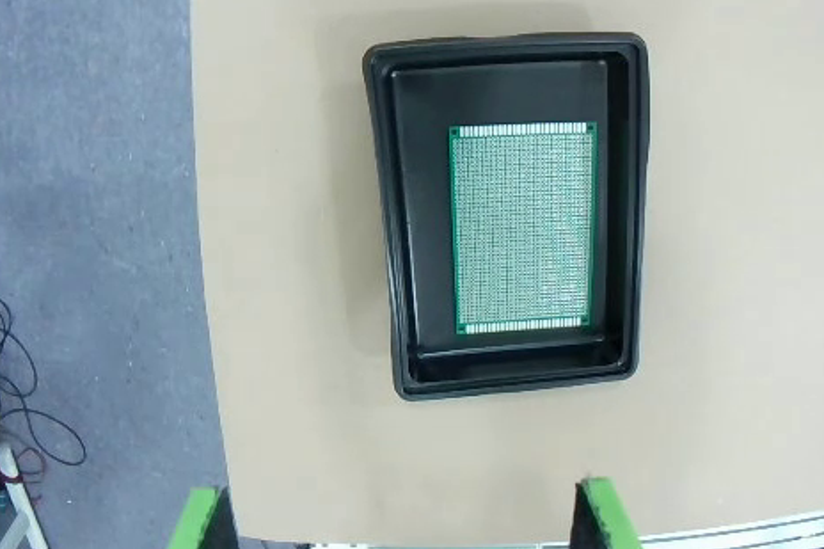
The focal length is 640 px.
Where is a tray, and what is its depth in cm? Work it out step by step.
Location: (389, 222)
Endpoints: (385, 223), (643, 198)
Size in the image = sqrt((643 - 385)^2 + (223 - 198)^2) = 259 px
Actual size ≈ 13.4 cm
Distance from the camera = focal length * actual size / size in the image = 640 * 13.4 / 259 = 33.1 cm
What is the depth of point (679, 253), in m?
0.357
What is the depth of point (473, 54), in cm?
29.1
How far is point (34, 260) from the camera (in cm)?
129.9
